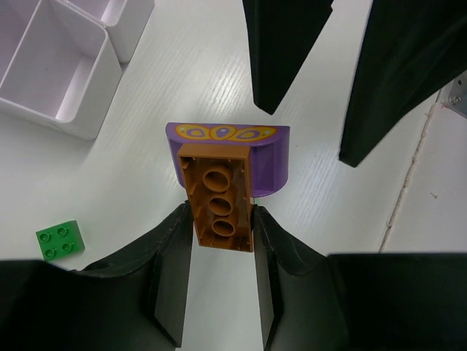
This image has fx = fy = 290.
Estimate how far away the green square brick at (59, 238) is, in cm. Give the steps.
True size: about 3.0 cm
Opposite edges: (55, 226), (65, 256)
Size in pixels = sqrt((65 - 55)^2 + (256 - 226)^2) = 32 px
Depth = focal length * true size / size in pixels = 290 * 3.0 / 32 = 27.2 cm
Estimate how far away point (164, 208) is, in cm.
31.3
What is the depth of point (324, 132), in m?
0.35
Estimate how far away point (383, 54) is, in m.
0.09
